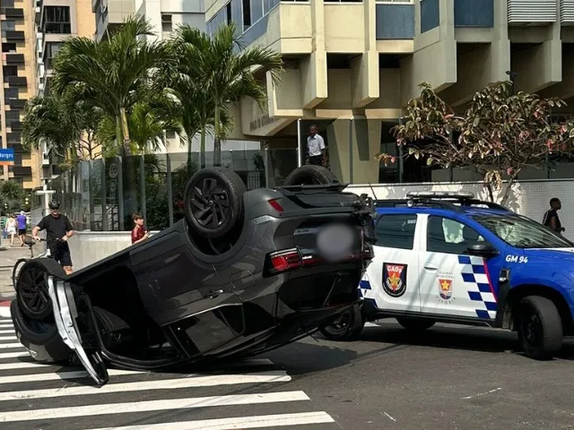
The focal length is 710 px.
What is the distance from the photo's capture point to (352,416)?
577 cm

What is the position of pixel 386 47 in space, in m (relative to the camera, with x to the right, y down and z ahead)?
(2.93, -4.94, 20.91)

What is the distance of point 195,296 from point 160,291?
439 millimetres

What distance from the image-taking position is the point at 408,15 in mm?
20998

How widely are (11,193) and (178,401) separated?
76.7 metres

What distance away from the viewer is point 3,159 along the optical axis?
60.9 feet

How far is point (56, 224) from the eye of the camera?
13569 mm

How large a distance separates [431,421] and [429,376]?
5.34ft

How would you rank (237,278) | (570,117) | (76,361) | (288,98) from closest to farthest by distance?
1. (237,278)
2. (76,361)
3. (570,117)
4. (288,98)

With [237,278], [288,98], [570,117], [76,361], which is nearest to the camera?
[237,278]

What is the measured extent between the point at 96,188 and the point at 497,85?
34.7 ft

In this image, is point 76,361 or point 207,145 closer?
point 76,361

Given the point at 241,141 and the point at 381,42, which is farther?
the point at 241,141

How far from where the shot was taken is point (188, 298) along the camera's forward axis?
6.83 m

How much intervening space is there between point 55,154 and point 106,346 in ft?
98.9

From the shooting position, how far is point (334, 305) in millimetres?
6927

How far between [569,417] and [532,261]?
2.43 m

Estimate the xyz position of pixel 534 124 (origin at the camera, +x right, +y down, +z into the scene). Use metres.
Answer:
(5.17, -1.90, 14.74)

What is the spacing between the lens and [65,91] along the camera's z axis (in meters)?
19.2

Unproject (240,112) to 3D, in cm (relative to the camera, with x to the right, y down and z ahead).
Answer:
(-181, -402, 2774)

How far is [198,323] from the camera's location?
6.86 m

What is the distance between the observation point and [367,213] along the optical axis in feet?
22.7

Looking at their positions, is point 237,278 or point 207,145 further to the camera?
point 207,145
